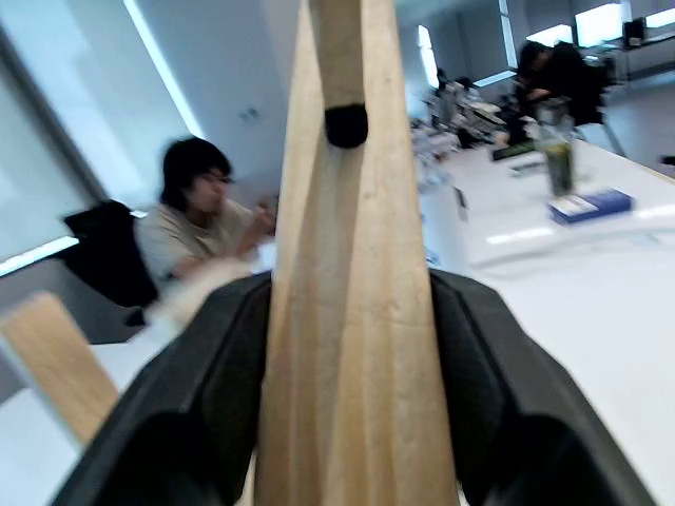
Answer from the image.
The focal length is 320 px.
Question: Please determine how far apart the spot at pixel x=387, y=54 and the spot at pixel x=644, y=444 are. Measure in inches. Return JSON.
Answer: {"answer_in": 12}

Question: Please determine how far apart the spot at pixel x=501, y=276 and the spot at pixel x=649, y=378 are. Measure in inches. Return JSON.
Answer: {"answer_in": 9}

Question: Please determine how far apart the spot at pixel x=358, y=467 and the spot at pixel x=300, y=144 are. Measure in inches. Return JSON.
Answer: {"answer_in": 3}

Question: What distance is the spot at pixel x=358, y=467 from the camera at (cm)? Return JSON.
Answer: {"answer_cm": 7}

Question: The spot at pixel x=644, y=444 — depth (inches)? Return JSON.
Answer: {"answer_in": 9}

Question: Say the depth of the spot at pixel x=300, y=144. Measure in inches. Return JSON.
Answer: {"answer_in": 4}

